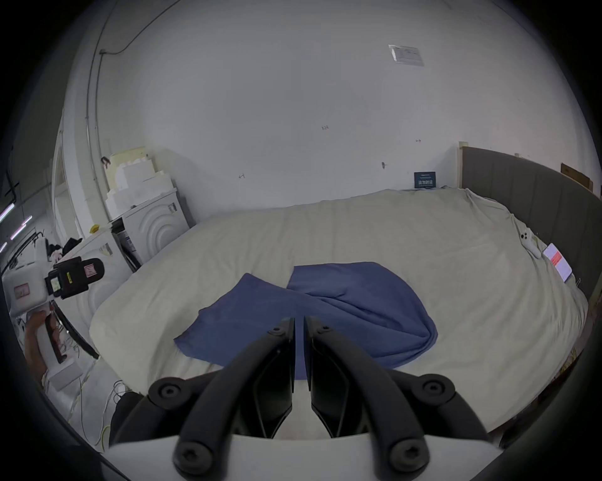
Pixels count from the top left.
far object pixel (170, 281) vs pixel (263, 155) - Pixel (263, 155).
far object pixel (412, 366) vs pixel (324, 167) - Pixel (324, 167).
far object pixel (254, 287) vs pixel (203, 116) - Pixel (203, 116).
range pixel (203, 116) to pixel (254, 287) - 134 cm.
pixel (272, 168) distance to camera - 115 cm.
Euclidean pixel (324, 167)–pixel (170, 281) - 107 cm.
